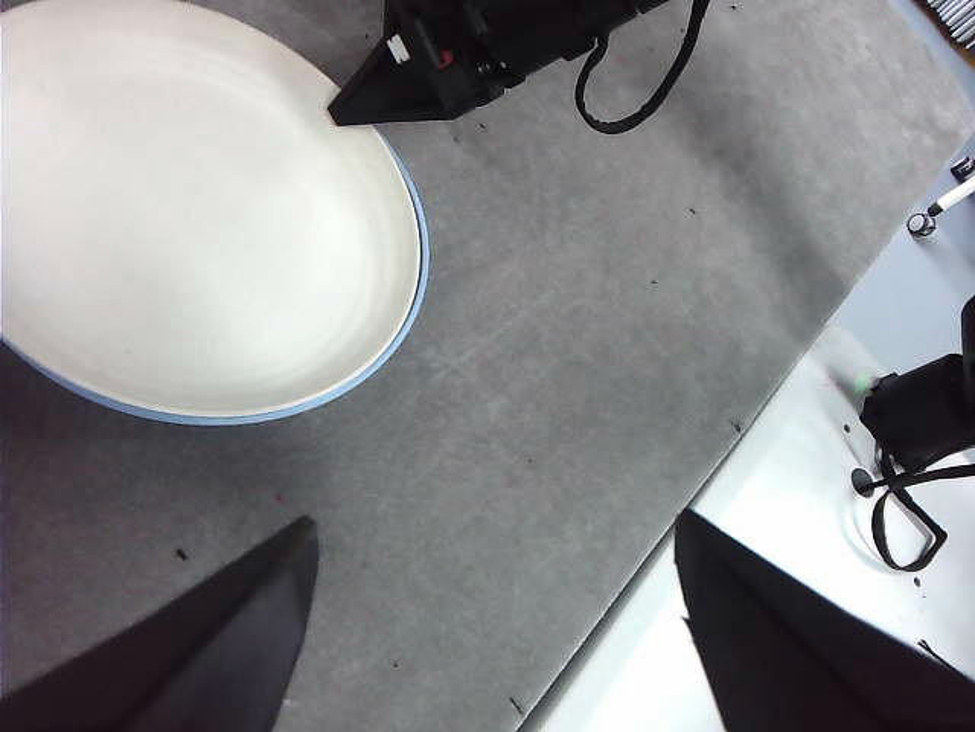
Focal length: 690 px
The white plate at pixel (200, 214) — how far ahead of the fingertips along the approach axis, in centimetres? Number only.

20.4

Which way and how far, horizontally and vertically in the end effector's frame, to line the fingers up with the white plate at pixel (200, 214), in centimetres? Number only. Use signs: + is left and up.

[+13.2, +2.7]

